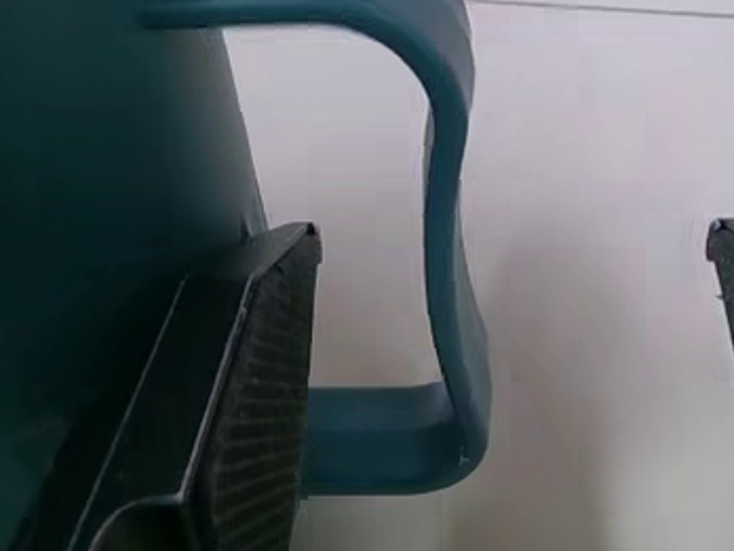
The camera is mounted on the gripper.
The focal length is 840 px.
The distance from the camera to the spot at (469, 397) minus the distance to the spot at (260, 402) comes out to 27 millimetres.
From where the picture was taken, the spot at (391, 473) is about 111 millimetres away.
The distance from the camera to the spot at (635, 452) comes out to 136 millimetres.
